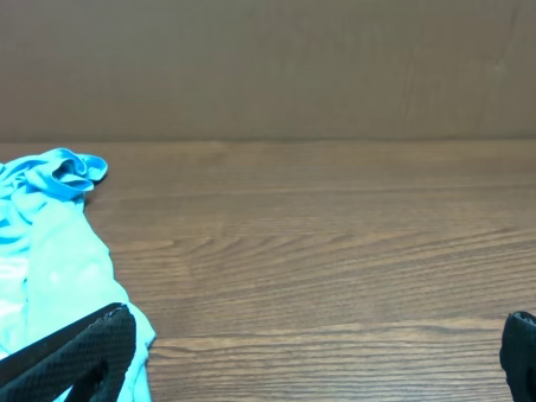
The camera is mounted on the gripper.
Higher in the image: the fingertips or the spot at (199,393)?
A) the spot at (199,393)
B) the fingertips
B) the fingertips
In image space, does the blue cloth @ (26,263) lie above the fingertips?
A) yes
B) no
A) yes
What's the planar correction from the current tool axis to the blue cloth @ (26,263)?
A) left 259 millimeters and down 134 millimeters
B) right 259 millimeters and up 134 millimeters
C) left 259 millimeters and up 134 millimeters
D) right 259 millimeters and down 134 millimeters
A) left 259 millimeters and down 134 millimeters
